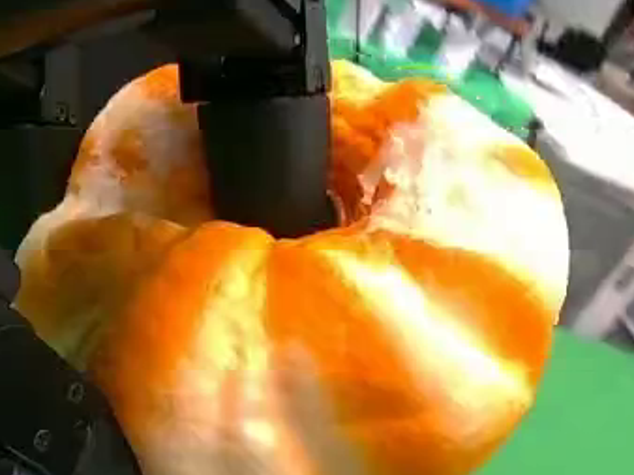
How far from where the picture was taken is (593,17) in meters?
1.30

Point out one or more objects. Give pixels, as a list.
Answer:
- bread [319,340]

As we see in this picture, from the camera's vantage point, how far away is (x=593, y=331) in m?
1.40

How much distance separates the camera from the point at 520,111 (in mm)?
1058

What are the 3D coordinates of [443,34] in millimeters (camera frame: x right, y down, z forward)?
(179, -293, 1079)

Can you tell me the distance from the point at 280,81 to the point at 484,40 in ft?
3.50

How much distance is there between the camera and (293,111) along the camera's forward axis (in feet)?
0.44

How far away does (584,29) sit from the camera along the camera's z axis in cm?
131.8

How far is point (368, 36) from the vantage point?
1.03m

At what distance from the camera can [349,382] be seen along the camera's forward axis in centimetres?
11.5

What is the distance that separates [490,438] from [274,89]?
6.9 centimetres

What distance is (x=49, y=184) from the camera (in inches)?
5.76

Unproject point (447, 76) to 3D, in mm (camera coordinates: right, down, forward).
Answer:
(180, -228, 1055)
